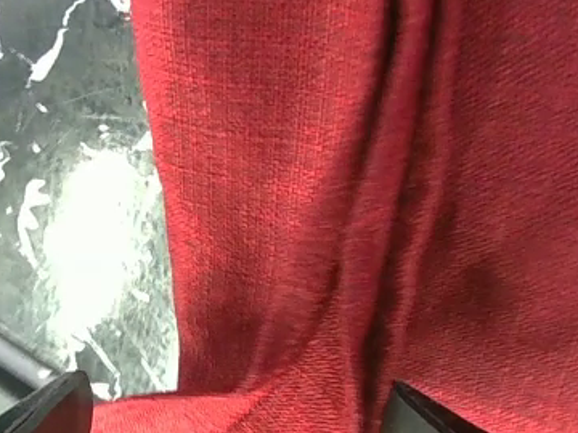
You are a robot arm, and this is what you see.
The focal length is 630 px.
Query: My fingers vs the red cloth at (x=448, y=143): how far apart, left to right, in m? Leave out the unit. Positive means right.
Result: 0.041
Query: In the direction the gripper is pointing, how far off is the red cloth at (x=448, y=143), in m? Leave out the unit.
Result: 0.017
